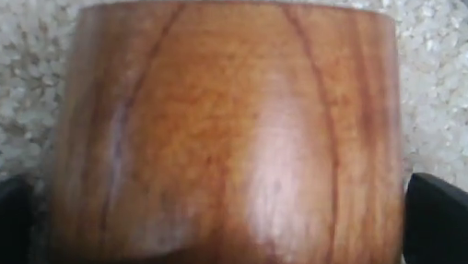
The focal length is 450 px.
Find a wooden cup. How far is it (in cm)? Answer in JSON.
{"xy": [228, 198], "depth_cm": 6.6}
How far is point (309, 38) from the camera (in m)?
0.070
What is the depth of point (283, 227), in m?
0.067
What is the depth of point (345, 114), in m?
0.071
